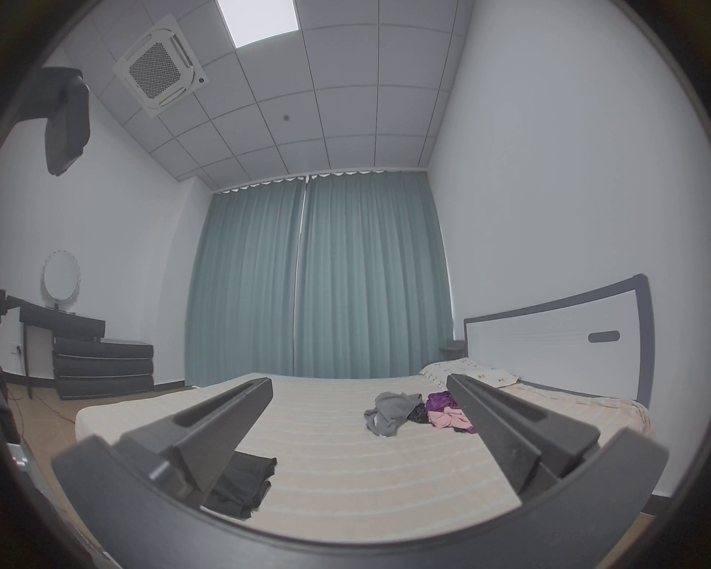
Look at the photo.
pixel (411, 368) z-depth = 6.0 feet
camera range to pixel (239, 325) = 6.6 feet
pixel (324, 153) farther than pixel (481, 336) by = 2.7 feet
pixel (343, 182) z-depth = 7.9 feet
depth to pixel (341, 309) = 6.5 feet
